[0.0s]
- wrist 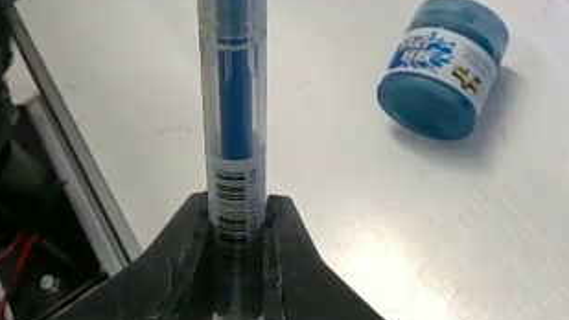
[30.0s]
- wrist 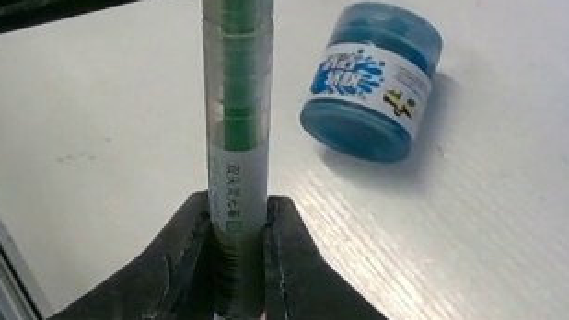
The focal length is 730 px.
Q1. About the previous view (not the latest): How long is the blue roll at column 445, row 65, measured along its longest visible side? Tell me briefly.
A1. At full length, the blue roll at column 445, row 65 measures close to 9.0 centimetres.

